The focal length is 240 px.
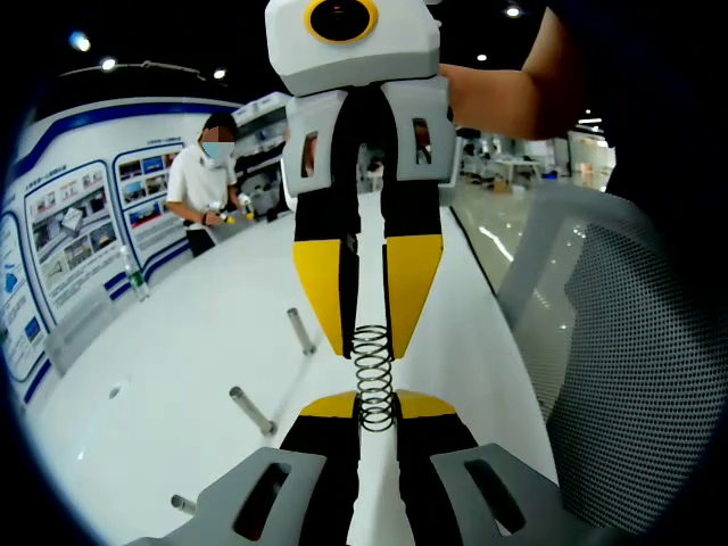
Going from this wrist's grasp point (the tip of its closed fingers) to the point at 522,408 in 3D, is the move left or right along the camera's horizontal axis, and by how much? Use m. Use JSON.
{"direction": "right", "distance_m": 0.118}

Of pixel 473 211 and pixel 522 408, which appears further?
pixel 473 211

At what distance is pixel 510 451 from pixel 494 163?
5487 mm

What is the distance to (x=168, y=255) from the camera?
1.656m

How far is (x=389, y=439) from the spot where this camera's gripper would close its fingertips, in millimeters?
74

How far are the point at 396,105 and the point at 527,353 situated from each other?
266mm

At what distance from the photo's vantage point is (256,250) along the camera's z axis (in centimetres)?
75.4

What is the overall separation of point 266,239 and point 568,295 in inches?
37.40

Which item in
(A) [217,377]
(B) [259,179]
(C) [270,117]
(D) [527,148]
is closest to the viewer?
(A) [217,377]

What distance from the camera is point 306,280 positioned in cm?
9.2

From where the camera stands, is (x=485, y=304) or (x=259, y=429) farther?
(x=485, y=304)

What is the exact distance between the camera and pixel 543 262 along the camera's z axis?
0.730 feet

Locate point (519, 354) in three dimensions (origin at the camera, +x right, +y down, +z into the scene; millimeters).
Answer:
(146, 73, 197)

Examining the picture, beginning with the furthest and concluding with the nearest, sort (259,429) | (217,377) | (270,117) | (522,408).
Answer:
(270,117), (217,377), (259,429), (522,408)

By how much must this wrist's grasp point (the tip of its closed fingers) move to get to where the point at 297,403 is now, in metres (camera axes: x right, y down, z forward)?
(-0.072, 0.058, 0.083)

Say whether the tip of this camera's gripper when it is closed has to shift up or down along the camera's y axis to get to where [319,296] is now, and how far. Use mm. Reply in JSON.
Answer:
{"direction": "up", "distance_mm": 52}

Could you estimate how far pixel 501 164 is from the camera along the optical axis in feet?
13.505

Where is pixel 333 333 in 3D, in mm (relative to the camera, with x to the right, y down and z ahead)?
(-14, 21, 91)

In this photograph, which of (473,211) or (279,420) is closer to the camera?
(279,420)

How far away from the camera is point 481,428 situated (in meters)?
0.143

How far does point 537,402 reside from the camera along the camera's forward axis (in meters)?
0.146

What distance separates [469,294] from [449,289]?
0.096ft

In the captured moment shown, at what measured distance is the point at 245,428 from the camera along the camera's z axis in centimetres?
17.2

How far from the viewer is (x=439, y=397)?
0.180m

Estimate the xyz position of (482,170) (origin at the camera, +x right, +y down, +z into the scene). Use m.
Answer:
(2.422, -2.370, 4.439)

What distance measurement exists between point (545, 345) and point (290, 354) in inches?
11.31

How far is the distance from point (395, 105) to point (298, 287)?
377 millimetres
